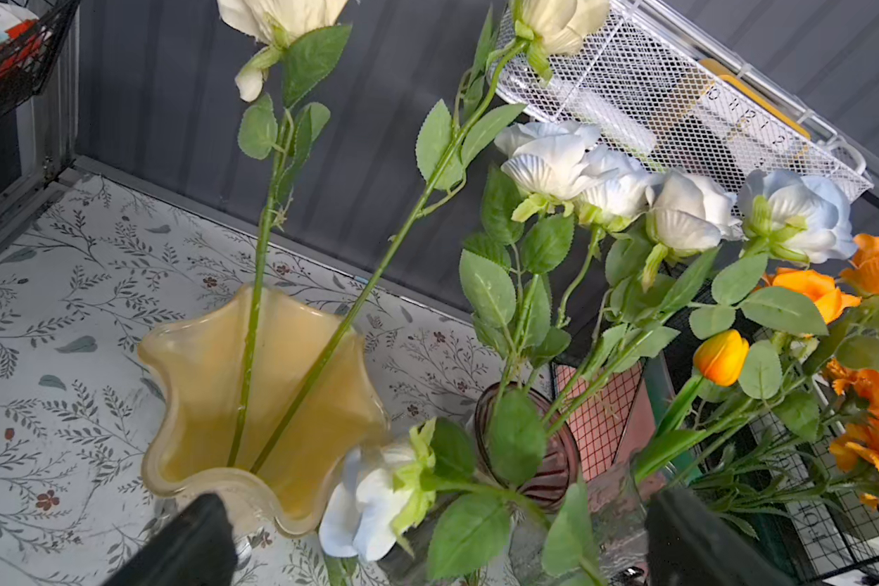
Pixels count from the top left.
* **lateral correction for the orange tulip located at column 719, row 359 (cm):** 23.6 right
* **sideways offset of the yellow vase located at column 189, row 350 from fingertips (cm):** 14.5 left
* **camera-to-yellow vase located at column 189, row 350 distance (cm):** 28.0
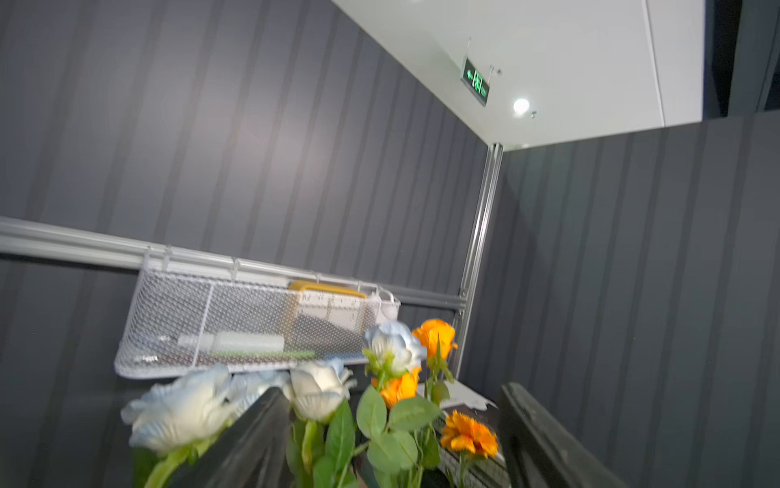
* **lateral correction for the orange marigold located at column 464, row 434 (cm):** 10.0 right
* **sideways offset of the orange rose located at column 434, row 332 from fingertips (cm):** 7.5 right
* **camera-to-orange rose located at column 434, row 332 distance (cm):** 45.1
